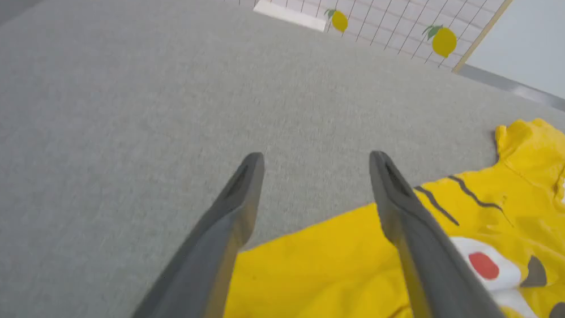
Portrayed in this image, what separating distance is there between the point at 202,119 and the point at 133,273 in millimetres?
122

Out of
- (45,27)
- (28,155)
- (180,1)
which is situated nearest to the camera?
(28,155)

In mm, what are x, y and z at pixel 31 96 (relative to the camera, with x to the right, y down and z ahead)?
(-202, -50, 229)

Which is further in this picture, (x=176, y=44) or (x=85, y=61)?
(x=176, y=44)

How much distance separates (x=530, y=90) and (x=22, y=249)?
1.478m

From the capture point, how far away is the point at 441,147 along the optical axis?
266 mm

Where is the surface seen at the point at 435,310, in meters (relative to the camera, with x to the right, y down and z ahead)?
(0.033, 0.033, 0.058)

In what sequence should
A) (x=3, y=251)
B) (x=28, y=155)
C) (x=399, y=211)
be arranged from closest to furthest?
(x=399, y=211), (x=3, y=251), (x=28, y=155)

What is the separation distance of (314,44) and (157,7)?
196 mm

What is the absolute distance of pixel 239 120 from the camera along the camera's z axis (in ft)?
0.794

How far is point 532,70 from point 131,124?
1.344 m

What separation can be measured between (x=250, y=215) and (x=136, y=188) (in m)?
0.139

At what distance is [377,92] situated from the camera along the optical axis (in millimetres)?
302

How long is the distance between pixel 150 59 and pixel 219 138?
11.9 cm

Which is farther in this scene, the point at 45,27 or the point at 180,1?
the point at 180,1

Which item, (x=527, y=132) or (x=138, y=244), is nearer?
(x=138, y=244)

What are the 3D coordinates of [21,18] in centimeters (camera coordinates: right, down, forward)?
(-27.8, -15.0, 29.4)

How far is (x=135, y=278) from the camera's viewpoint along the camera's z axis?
0.171 m

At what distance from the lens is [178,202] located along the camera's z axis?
0.196 meters

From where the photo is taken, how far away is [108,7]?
0.320 m

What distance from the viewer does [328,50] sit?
0.342 m

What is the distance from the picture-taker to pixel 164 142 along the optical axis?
219mm

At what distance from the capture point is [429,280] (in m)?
0.062
